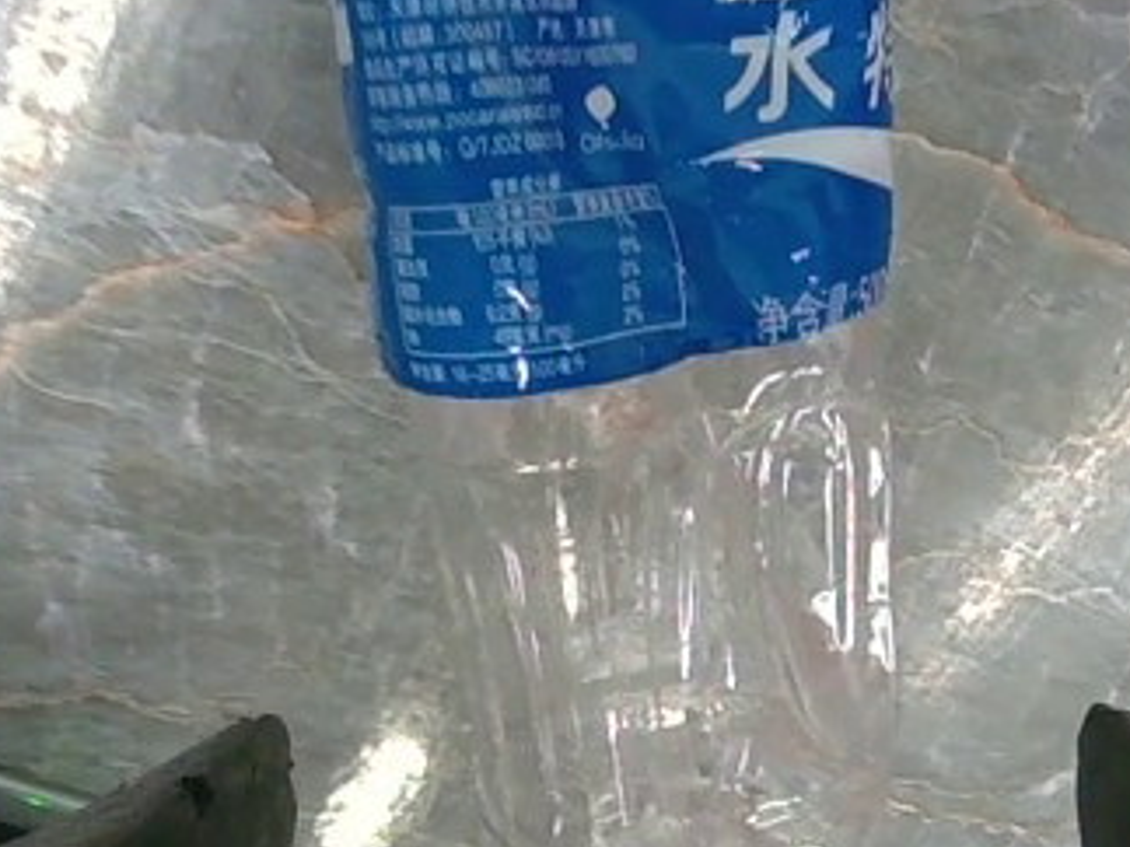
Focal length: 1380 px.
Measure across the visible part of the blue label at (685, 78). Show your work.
Physical span ≈ 6.5 cm
Edges: (347, 96), (892, 68)
Apparent span = √((892 − 347)² + (96 − 68)²) = 546 px
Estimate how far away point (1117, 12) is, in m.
0.21
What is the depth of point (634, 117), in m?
0.15
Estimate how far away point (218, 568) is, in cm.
23.5
